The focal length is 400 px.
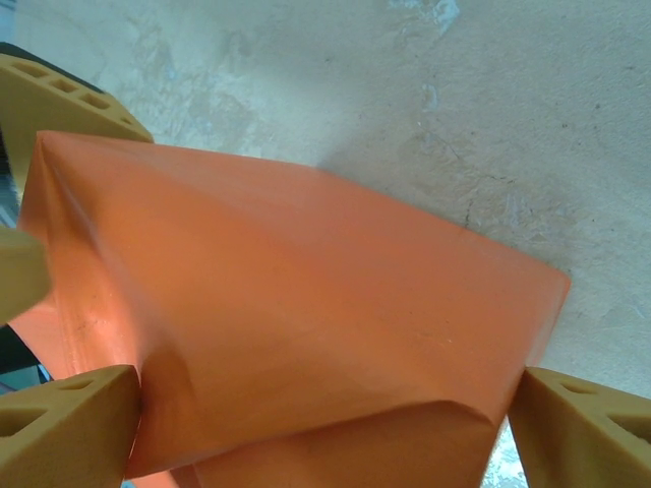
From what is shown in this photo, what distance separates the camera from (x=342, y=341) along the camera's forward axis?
7.6 cm

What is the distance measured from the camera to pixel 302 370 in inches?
2.94

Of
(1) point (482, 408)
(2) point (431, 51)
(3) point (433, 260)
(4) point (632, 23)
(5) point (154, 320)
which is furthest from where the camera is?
(2) point (431, 51)

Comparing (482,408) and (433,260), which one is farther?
(433,260)

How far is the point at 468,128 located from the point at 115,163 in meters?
0.156

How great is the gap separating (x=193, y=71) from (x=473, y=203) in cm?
23.5

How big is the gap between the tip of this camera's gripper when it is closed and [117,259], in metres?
0.060

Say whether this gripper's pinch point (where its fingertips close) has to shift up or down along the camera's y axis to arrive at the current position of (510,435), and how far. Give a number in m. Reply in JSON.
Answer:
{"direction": "down", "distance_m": 0.059}

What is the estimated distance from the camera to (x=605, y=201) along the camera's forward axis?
0.165 meters

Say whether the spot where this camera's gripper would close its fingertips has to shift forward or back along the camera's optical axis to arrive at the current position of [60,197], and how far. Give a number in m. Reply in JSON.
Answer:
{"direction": "forward", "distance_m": 0.023}

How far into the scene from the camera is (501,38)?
0.185 metres

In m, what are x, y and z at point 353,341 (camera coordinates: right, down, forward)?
(0.006, 0.019, 0.076)

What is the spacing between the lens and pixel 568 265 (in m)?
0.173

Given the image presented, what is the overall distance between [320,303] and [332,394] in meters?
0.019

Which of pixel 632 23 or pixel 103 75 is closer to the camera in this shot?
pixel 632 23

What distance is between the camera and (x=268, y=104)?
0.265m

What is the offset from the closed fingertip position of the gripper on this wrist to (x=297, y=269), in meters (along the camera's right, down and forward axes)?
(-0.007, -0.027, 0.000)

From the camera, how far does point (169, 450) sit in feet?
0.271

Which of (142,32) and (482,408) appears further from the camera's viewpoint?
(142,32)

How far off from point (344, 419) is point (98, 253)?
0.256 ft

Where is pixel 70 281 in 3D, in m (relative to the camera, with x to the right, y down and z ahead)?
(-0.073, 0.012, 0.116)

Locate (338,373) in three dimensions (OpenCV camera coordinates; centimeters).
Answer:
(0.3, 2.4, 7.3)

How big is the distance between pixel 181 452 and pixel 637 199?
183mm

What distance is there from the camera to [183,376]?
0.083 m

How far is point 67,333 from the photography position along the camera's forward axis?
12.2 cm

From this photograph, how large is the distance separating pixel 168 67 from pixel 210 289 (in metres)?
0.299

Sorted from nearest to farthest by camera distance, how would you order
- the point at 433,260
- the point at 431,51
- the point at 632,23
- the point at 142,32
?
the point at 433,260 → the point at 632,23 → the point at 431,51 → the point at 142,32
